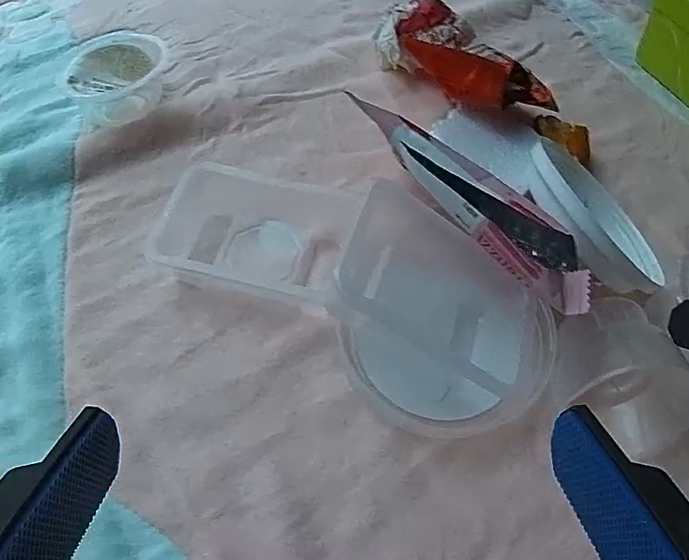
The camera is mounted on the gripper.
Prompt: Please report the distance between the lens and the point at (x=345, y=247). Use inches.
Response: ~10.1 in.

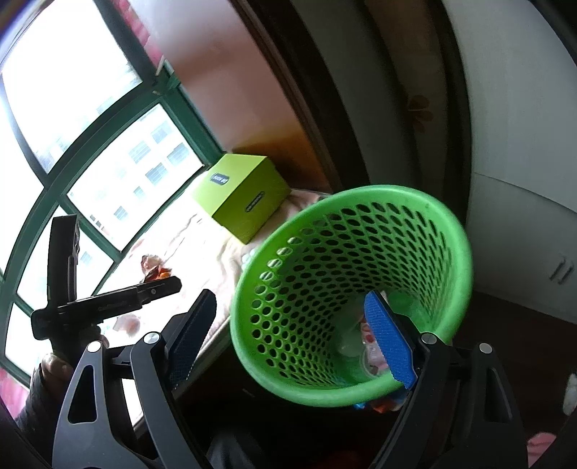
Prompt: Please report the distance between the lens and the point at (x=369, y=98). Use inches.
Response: ~14.0 in.

